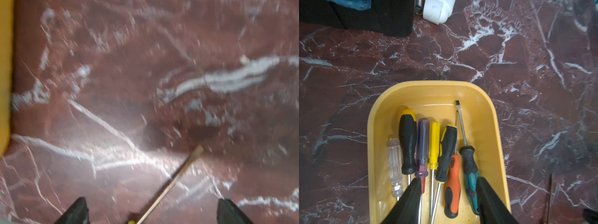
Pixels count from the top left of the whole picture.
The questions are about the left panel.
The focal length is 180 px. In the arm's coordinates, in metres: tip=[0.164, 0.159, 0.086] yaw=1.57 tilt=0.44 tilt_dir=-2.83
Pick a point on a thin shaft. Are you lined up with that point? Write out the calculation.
Thin shaft: pixel (166, 188)
Where the gripper would land: (164, 159)
Error right in the picture ~ 0.002 m
Error up in the picture ~ -0.027 m
Picture right, in the arm's axes = (cos(yaw), sin(yaw)) = (cos(1.57), sin(1.57)) = (0.001, 1.000)
Picture up, in the arm's axes = (-sin(yaw), cos(yaw)) = (-1.000, 0.001)
Move = error right * picture right + error up * picture up = 0.002 * (0.001, 1.000) + (-0.027) * (-1.000, 0.001) = (0.027, 0.002) m
Goal = tip + move = (0.164, 0.159) + (0.027, 0.002) = (0.191, 0.161) m
Distance to move = sqrt(0.027**2 + 0.002**2) = 0.027 m
Lined up (within 0.02 m)? 0.027 >= 0.02, so no
